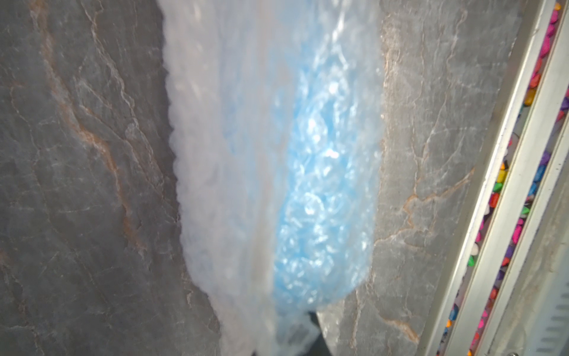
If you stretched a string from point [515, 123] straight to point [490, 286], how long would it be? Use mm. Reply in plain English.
Taking depth into account, point [515, 123] and point [490, 286] are 128 millimeters apart.
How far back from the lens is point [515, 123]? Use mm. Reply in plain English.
The camera depth at point [515, 123] is 145 millimeters.
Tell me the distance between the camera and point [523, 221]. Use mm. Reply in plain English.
The distance from the camera to point [523, 221] is 164 millimeters.
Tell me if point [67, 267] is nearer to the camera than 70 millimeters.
Nope.
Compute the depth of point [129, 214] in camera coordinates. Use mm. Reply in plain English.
The camera is separated from point [129, 214] by 142 millimeters.
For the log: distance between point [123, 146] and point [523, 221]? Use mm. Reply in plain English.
A straight line from point [123, 146] to point [523, 221] would be 310 millimeters long.
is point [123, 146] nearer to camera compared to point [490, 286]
Yep.
